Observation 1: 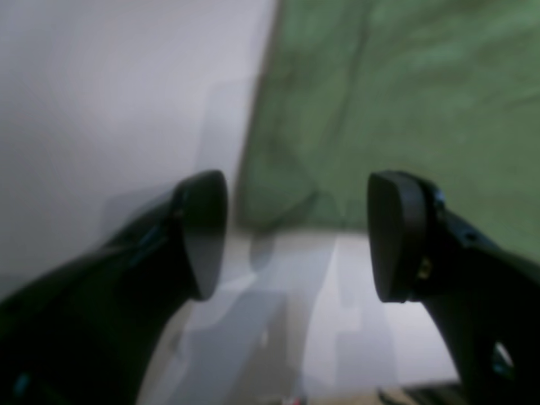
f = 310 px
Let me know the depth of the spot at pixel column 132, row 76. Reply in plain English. Looking through the camera, the spot at pixel column 132, row 76 is about 11.9 cm away.
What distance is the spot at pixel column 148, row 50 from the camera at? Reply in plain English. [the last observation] The depth of the spot at pixel column 148, row 50 is 12.0 cm.
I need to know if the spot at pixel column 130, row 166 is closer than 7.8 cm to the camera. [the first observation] no
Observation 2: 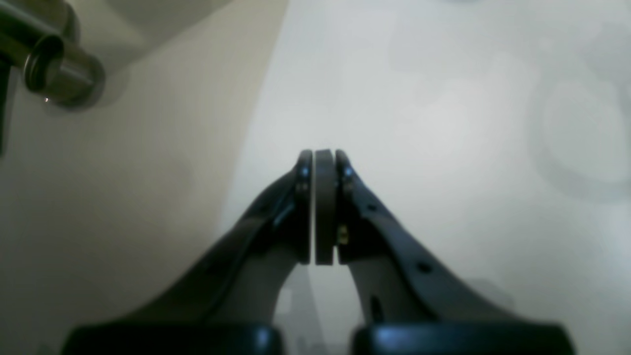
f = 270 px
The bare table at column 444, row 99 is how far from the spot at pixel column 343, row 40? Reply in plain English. A string stretched from the spot at pixel column 343, row 40 to the bare table at column 444, row 99 would measure 9.3 cm.
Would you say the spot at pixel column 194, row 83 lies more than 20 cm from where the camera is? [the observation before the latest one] no
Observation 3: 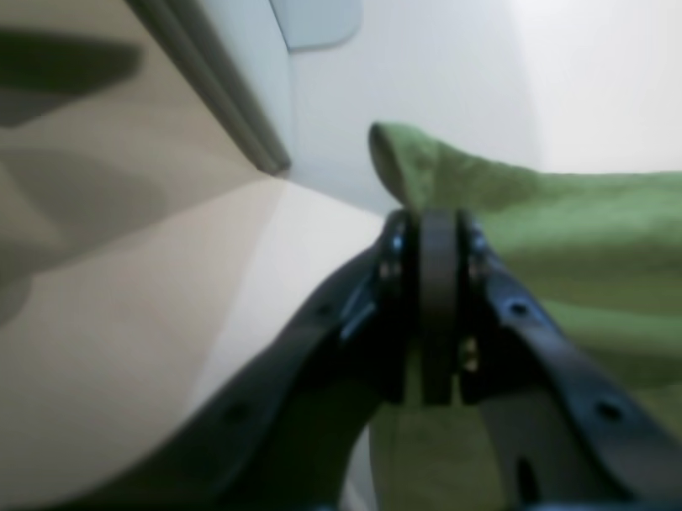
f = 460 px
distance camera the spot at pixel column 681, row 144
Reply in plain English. Measured from the camera, the spot at pixel column 681, row 144 is 27.1 cm away.
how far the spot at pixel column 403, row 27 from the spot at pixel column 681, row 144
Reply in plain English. The estimated distance from the spot at pixel column 681, row 144 to the spot at pixel column 403, row 27 is 21.9 cm.
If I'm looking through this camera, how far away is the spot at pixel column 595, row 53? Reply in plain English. The spot at pixel column 595, row 53 is at a depth of 30.3 cm.
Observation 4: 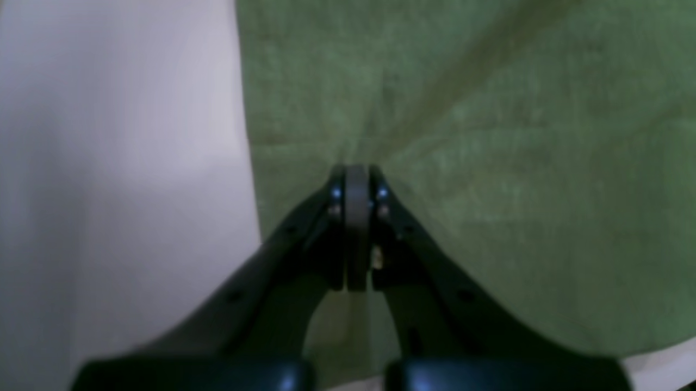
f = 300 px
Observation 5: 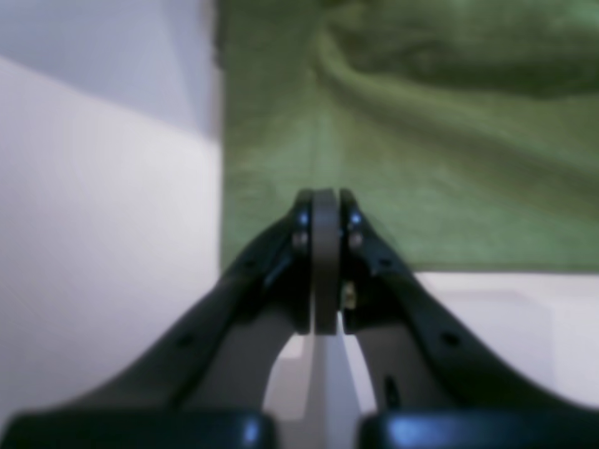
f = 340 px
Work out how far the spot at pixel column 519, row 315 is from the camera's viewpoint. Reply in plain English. From the lens, the spot at pixel column 519, row 315 is about 12.1 cm away.
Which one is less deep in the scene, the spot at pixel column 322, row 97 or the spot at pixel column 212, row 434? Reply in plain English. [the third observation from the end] Between the spot at pixel column 322, row 97 and the spot at pixel column 212, row 434, the lens is nearest to the spot at pixel column 212, row 434.
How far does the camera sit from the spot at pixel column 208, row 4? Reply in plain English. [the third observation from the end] Judging by eye, the spot at pixel column 208, row 4 is 21.1 cm from the camera.
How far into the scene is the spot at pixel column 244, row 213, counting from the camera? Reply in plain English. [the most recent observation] The spot at pixel column 244, row 213 sits 13.5 cm from the camera.
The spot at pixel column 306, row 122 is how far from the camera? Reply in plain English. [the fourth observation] The distance between the lens and the spot at pixel column 306, row 122 is 13.4 cm.
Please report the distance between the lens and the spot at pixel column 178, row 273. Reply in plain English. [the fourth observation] The spot at pixel column 178, row 273 is at a depth of 13.7 cm.
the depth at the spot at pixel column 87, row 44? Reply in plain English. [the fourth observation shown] The estimated depth of the spot at pixel column 87, row 44 from the camera is 13.4 cm.
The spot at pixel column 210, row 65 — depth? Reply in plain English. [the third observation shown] The spot at pixel column 210, row 65 sits 23.1 cm from the camera.
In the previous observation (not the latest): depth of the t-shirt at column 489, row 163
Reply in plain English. The depth at the t-shirt at column 489, row 163 is 13.6 cm.
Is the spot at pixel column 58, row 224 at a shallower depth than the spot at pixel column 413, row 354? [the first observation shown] yes
